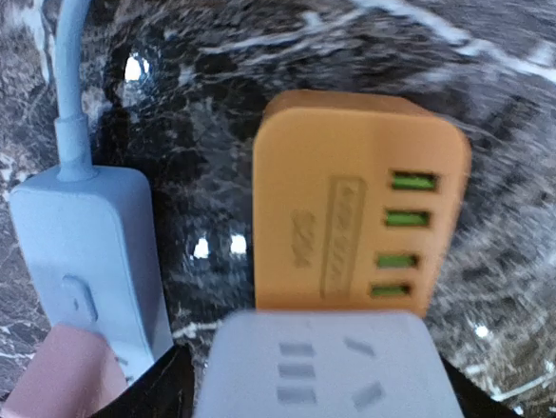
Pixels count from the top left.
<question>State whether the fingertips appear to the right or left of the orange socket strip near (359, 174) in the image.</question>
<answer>left</answer>
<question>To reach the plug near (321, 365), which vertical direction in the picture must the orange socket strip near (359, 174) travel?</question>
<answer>down</answer>
